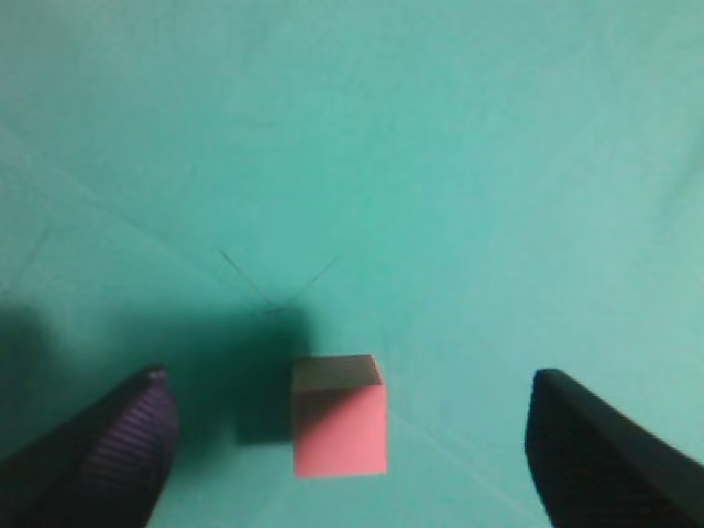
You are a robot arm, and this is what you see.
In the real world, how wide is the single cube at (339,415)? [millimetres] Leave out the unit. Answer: 31
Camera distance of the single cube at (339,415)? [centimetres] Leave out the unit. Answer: 17.4
